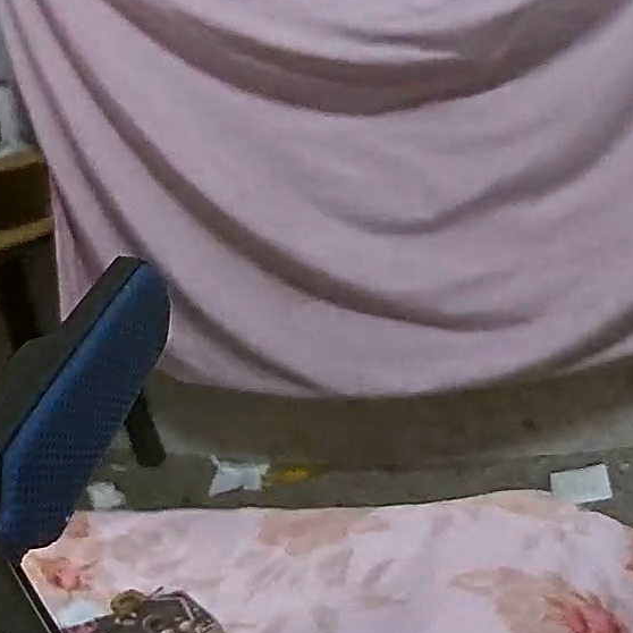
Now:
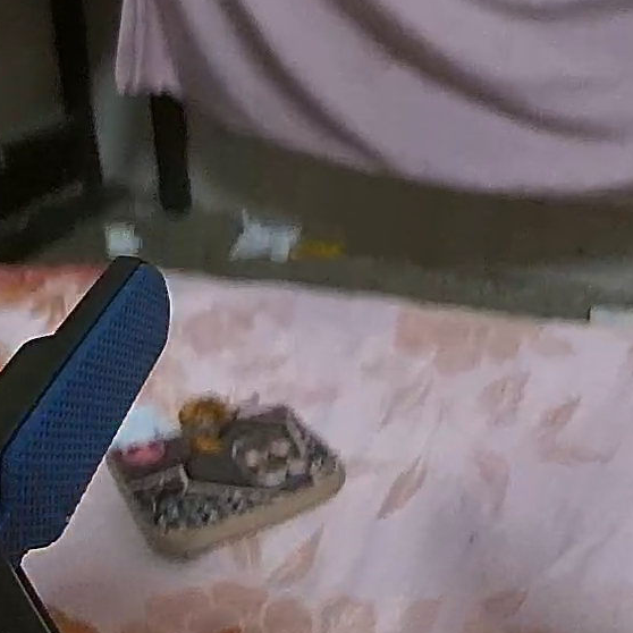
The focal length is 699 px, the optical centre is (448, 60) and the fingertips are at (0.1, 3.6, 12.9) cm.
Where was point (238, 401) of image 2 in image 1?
[150, 591]
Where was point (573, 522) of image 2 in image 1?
out of view
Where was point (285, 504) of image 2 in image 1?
out of view
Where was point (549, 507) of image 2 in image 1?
out of view
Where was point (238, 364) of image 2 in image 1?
[150, 568]
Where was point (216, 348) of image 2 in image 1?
[133, 559]
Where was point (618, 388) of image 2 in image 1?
[421, 549]
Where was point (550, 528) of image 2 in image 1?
out of view
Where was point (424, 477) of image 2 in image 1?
[279, 629]
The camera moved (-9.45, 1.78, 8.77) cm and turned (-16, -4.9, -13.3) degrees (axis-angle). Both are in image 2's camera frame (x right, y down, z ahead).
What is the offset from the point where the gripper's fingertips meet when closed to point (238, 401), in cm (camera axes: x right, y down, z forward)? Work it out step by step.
Same point in image 1: (150, 591)
Lens distortion: too large to triangulate
Depth by eye ≈ 24.0 cm
Right of the camera ≈ -8.2 cm
Down from the camera ≈ 13.2 cm
Offset = (right, down, depth) − fingertips = (-8.2, 13.2, 24.0) − (0.1, 3.6, 12.9) = (-8.3, 9.6, 11.1) cm
Would closing now pinch that exact spot? no
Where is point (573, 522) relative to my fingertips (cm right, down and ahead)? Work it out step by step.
Same point in image 1: out of view, so can't triangulate
Depth by eye ≈ 18.1 cm
Right of the camera ≈ 3.9 cm
Down from the camera ≈ 14.4 cm
Offset = (right, down, depth) − fingertips = (3.9, 14.4, 18.1) − (0.1, 3.6, 12.9) = (3.8, 10.8, 5.2) cm
Would closing now pinch that exact spot? no
